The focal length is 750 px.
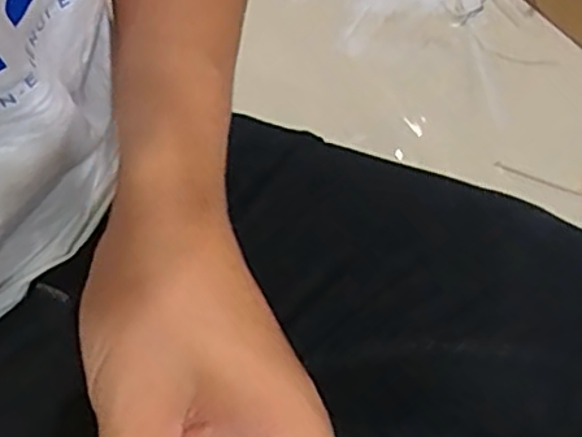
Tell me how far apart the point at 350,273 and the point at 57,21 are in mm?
236

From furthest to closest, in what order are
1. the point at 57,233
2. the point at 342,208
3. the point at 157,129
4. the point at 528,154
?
the point at 528,154, the point at 342,208, the point at 57,233, the point at 157,129

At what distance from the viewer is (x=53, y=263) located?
39.3 cm

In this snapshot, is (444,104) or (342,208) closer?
(342,208)

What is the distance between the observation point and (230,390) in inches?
9.27

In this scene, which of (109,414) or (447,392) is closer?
(109,414)

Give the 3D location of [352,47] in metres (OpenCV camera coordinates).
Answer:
(0.057, -0.159, 0.691)

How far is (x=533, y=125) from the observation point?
2.145 ft

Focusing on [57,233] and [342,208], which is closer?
[57,233]

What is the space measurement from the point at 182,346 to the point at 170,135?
0.257 ft

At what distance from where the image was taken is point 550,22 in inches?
27.28

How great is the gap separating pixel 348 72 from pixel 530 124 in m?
0.165

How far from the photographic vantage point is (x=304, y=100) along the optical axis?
0.688 meters

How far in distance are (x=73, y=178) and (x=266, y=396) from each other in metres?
0.202

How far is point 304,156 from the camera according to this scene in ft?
1.615

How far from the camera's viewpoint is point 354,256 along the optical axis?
461mm

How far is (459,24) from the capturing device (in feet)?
2.263

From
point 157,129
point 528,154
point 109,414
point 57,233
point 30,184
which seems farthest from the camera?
point 528,154

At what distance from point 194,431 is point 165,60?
0.142 meters

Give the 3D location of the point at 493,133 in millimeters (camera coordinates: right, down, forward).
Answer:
(174, -74, 654)

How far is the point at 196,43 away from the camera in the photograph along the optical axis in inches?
11.97

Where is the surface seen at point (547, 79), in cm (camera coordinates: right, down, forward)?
(22.8, -12.4, 67.3)

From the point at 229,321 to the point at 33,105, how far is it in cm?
12.3
